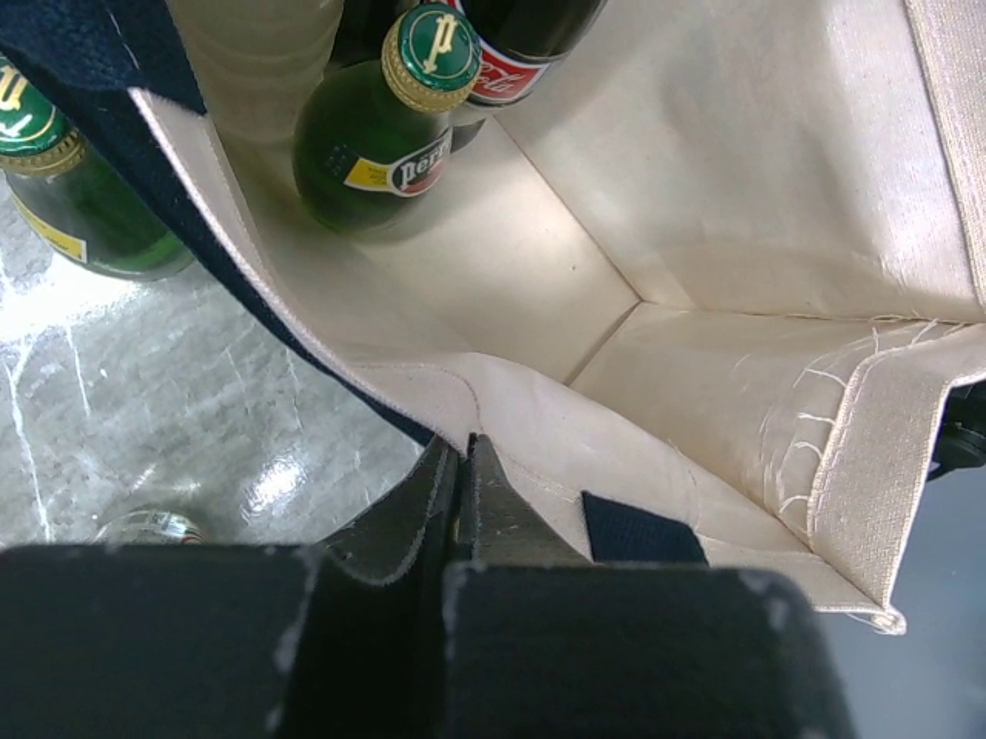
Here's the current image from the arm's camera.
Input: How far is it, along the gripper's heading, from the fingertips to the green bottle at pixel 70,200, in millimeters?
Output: 68 millimeters
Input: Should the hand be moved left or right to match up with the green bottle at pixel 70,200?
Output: Left
